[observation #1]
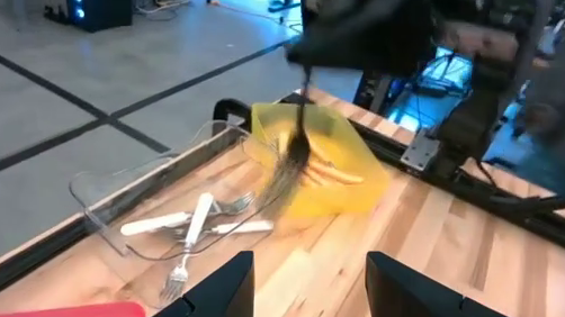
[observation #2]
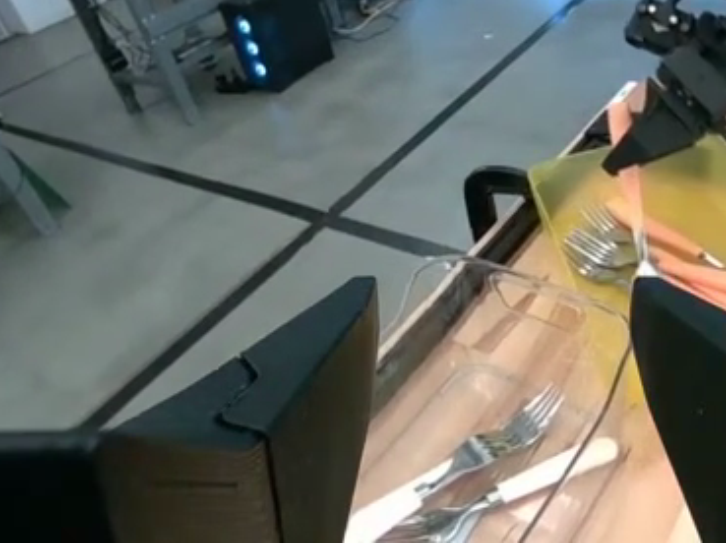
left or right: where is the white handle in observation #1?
left
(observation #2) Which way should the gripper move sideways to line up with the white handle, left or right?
right
